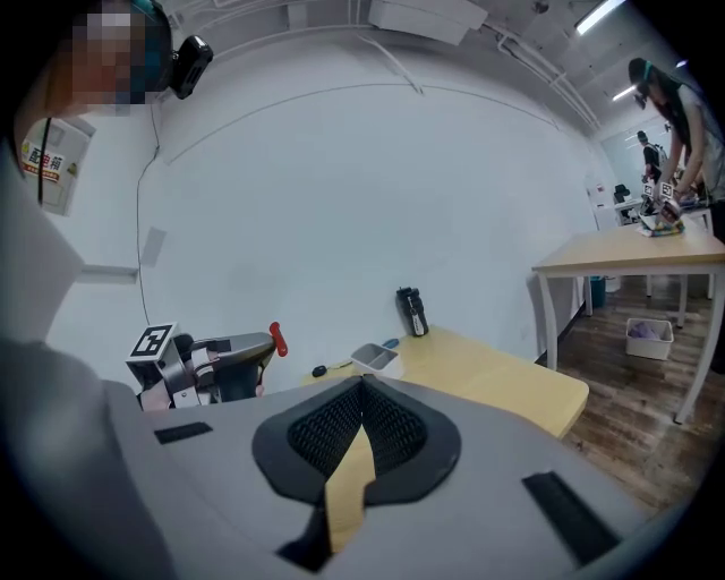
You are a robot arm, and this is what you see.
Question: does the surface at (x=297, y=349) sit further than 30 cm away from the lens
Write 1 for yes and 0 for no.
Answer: 1

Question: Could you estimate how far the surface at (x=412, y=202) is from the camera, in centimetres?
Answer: 70.1 cm

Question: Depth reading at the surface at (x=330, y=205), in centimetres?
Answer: 65.7 cm

